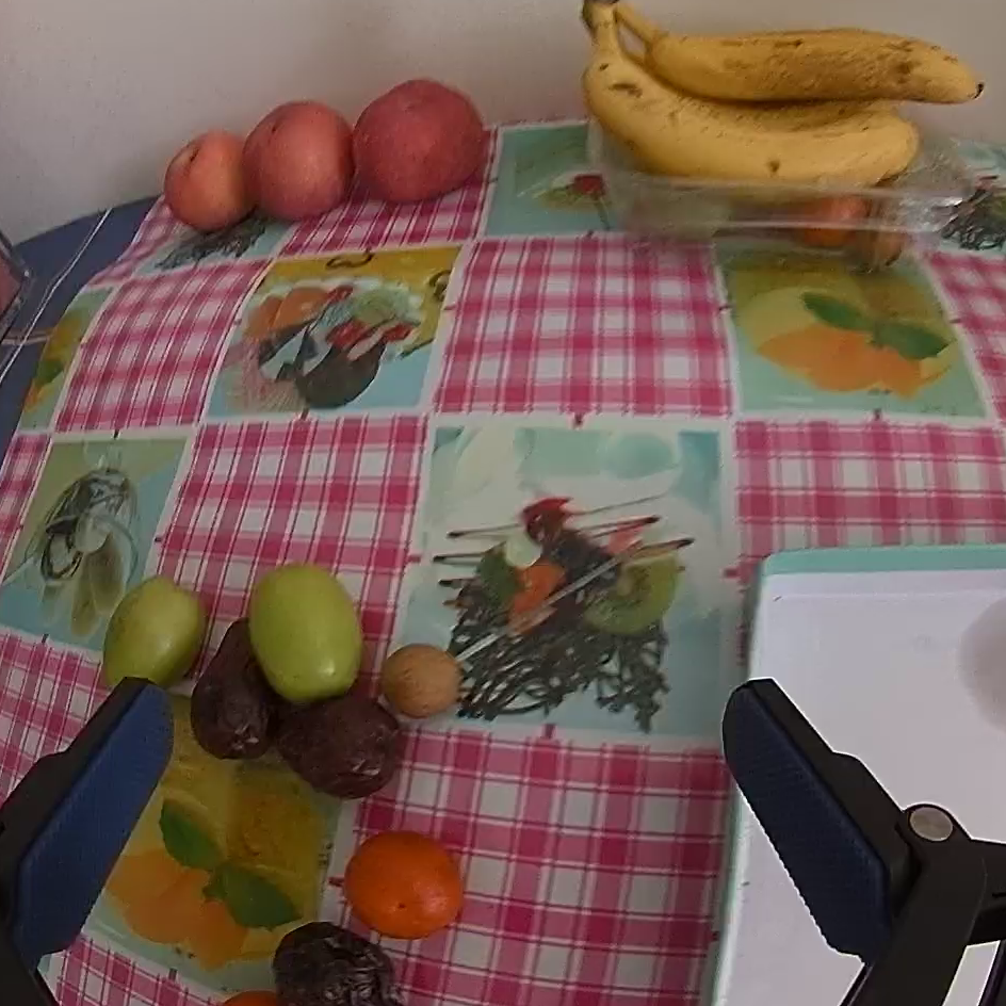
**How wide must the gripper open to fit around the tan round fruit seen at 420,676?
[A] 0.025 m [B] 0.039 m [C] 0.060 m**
[A]

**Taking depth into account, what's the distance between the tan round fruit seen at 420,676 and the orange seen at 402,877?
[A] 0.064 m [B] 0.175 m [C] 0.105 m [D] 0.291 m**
[A]

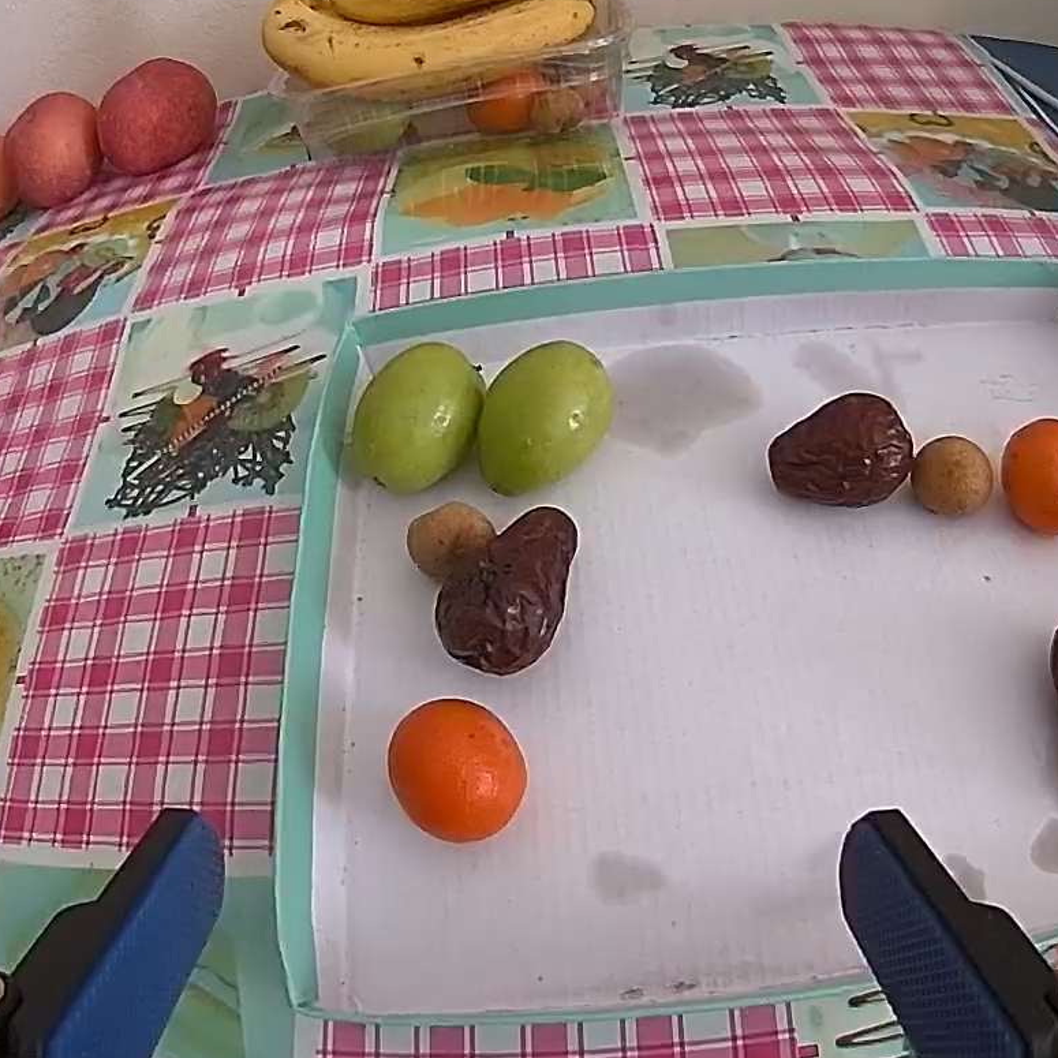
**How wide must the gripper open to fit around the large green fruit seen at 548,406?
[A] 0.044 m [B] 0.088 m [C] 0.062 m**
[A]

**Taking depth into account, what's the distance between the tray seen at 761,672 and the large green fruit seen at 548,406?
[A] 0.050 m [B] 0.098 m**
[B]

